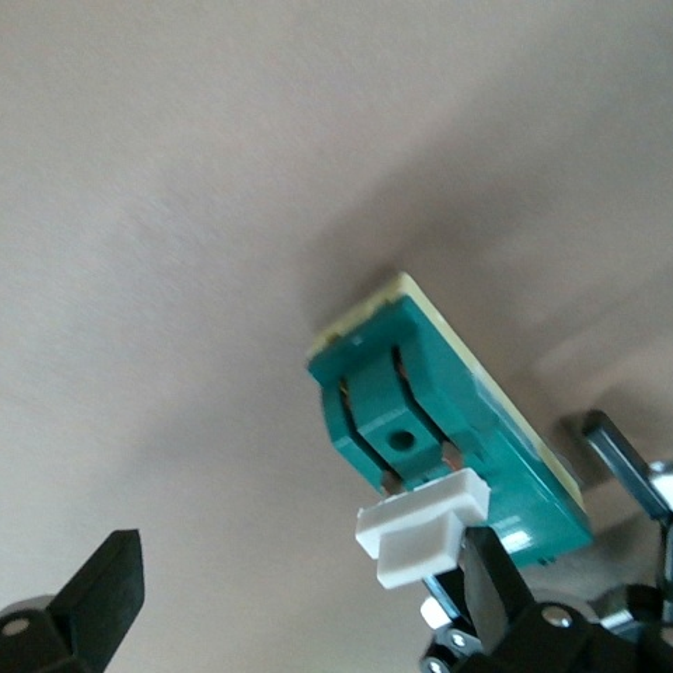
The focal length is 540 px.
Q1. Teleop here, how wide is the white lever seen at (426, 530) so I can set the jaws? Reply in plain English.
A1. 2.5 cm, roughly.

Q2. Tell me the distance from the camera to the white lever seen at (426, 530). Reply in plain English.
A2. Around 16.1 cm.

